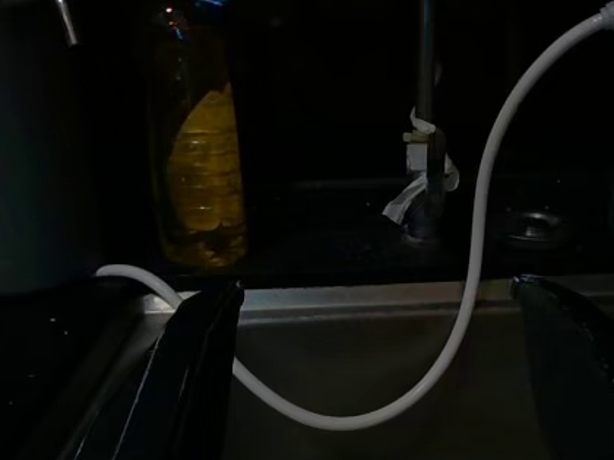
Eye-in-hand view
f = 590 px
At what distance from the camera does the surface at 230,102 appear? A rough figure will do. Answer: 49 cm
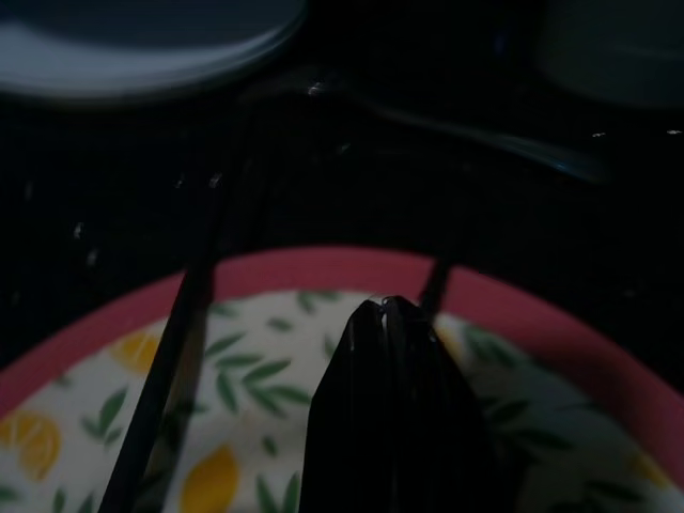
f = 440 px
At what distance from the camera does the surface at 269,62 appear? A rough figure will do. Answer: 25 cm
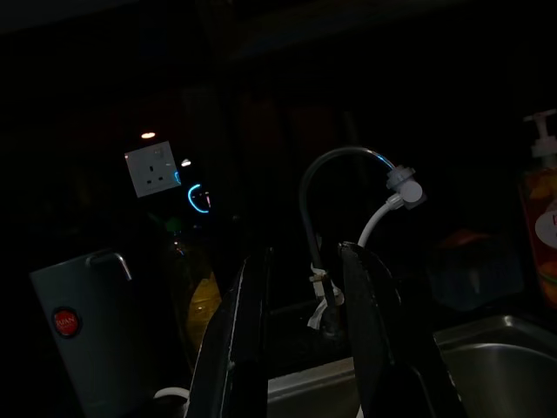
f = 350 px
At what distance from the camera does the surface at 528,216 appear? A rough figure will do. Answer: 47 cm
